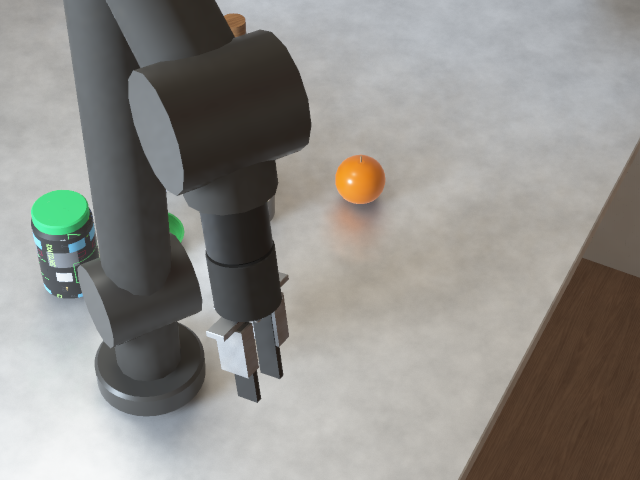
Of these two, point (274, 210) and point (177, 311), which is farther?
point (274, 210)

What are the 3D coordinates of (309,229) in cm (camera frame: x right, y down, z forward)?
(-1.4, -1.4, 168.8)

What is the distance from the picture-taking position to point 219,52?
93.3 centimetres

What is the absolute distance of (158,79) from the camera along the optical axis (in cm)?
90.9

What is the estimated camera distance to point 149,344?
4.633 feet

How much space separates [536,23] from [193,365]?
90.3cm

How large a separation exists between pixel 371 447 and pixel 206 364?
0.231 metres

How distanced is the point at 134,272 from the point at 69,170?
1.618ft

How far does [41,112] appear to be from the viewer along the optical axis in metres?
1.864

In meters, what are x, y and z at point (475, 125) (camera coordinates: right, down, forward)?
(0.229, -0.169, 1.847)

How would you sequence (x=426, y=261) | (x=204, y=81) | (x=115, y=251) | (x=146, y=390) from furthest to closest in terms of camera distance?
(x=426, y=261) > (x=146, y=390) > (x=115, y=251) > (x=204, y=81)

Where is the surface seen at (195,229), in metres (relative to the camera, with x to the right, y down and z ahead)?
(-0.168, -0.014, 1.687)

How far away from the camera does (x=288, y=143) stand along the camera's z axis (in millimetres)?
952

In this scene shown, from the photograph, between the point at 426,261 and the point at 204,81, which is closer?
the point at 204,81

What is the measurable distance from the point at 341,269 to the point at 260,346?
537 mm

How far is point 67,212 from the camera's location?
4.994ft

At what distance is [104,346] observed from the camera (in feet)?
4.898

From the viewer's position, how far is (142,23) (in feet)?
3.114

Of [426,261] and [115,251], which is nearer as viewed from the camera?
[115,251]

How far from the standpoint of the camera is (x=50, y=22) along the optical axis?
2.030 metres

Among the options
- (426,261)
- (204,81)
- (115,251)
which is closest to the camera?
(204,81)

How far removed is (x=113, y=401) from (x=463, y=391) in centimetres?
41.3

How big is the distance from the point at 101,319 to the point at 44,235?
0.194 metres
